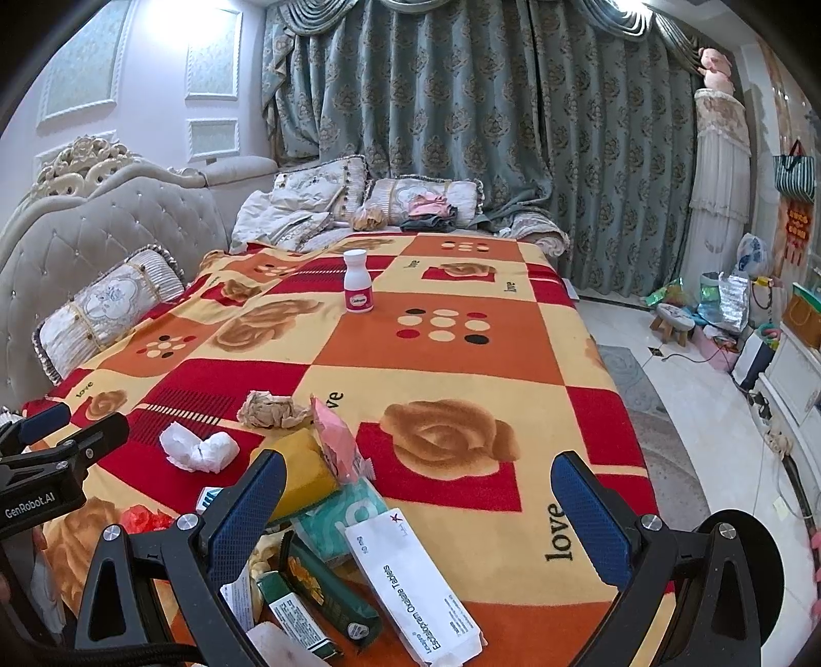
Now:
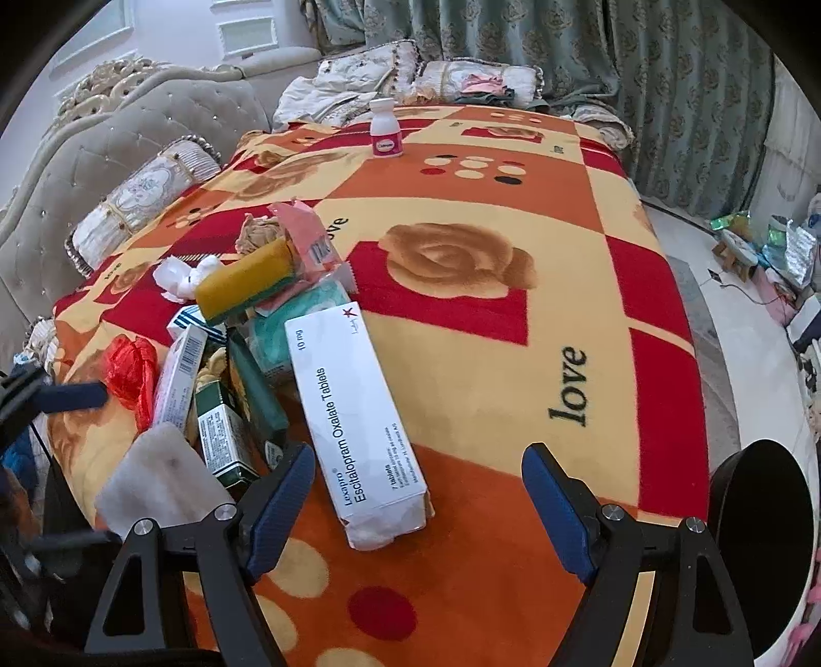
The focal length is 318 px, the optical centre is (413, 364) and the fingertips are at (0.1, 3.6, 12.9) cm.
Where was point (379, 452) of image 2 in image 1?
[443, 615]
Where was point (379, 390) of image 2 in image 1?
[434, 575]
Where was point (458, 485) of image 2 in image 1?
[494, 620]
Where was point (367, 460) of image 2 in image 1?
[436, 622]
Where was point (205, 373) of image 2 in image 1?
[256, 561]
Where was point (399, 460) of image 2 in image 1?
[459, 617]
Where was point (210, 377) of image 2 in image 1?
[263, 566]
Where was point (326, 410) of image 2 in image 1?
[398, 595]
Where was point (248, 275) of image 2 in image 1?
[304, 490]
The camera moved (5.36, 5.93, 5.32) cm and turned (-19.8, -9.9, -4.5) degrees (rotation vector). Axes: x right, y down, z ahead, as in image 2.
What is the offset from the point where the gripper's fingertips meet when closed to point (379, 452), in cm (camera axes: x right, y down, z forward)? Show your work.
In image 1: (443, 615)
Lens distortion: significant, but it mostly cancels in the depth
Corrected for the turn = (443, 615) rotated by (19.8, 9.9, 4.5) degrees = (477, 477)
Parallax in x = 477 - 379 = 98 px
Pixels from centre = 477 - 413 = 64 px
Depth = (focal length * move right - pixels from centre * move ahead) / parallax = (318 * 5.36 - 64 * 5.32) / 98 = (1704.48 - 340.48) / 98 = 1364 / 98 = 13.9 cm
Right of the camera ≈ -1.5 cm
Down from the camera ≈ 4.0 cm
From the fingertips = (right, down, depth) - fingertips = (-1.5, 4.0, 13.9) - (0.1, 3.6, 12.9) = (-1.6, 0.4, 1.0) cm
Would the fingertips close on that exact spot? maybe
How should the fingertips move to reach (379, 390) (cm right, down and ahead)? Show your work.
In image 1: (434, 575)
Lens distortion: significant, but it mostly cancels in the depth
Corrected for the turn = (434, 575) rotated by (19.8, 9.9, 4.5) degrees = (473, 447)
Parallax in x = 473 - 379 = 94 px
Pixels from centre = 473 - 413 = 60 px
Depth = (focal length * move right - pixels from centre * move ahead) / parallax = (318 * 5.36 - 60 * 5.32) / 94 = (1704.48 - 319.2) / 94 = 1385.28 / 94 = 14.7 cm
Right of the camera = (x - centre x) * depth / focal length = (379 - 413) * 14.7 / 318 = -1.6 cm
Down from the camera = (y - centre y) * depth / focal length = (390 - 364) * 14.7 / 318 = 1.2 cm
From the fingertips = (right, down, depth) - fingertips = (-1.6, 1.2, 14.7) - (0.1, 3.6, 12.9) = (-1.7, -2.4, 1.8) cm
Would the fingertips close on that exact spot? no
